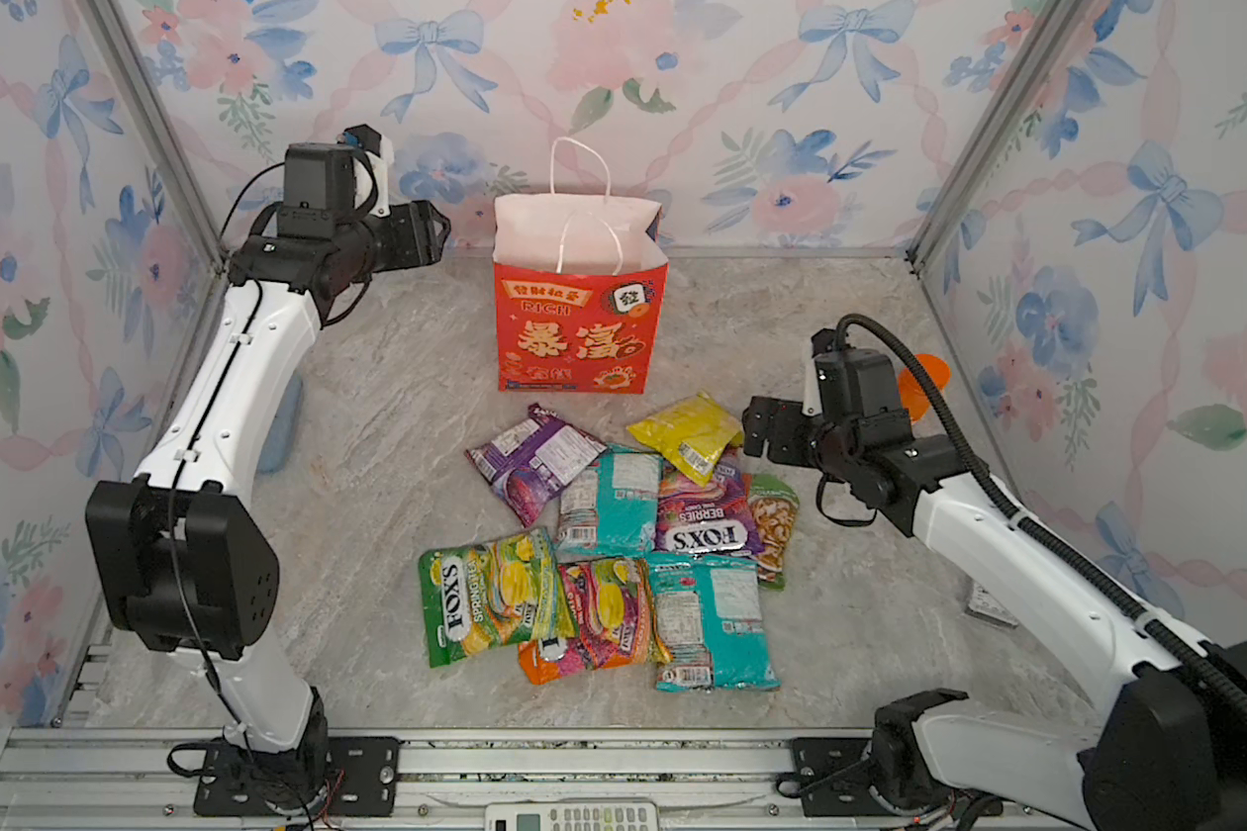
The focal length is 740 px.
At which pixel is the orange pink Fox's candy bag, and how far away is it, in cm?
(607, 600), 84.0 cm
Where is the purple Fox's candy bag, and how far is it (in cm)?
(719, 514), 90.0 cm
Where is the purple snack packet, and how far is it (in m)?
(524, 464), 0.945 m
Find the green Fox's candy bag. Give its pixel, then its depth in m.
(482, 597), 0.843 m
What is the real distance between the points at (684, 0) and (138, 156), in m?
0.786
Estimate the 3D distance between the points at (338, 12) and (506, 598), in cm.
75.5
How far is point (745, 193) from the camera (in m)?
1.184
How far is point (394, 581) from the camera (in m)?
0.886
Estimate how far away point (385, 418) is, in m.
1.033
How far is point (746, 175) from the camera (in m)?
1.160
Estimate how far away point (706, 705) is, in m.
0.804
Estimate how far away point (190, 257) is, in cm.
121.4
